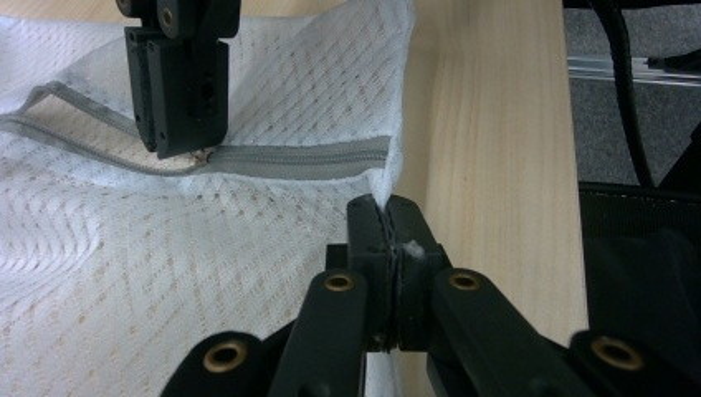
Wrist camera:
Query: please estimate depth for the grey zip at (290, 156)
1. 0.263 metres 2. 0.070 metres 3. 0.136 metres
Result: 3.
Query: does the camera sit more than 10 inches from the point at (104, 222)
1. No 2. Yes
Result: 1.
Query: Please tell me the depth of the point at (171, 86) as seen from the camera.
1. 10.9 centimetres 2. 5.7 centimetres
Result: 1.
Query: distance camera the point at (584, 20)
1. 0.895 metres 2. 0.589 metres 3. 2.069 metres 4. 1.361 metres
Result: 1.
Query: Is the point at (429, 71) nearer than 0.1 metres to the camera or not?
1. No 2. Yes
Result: 1.
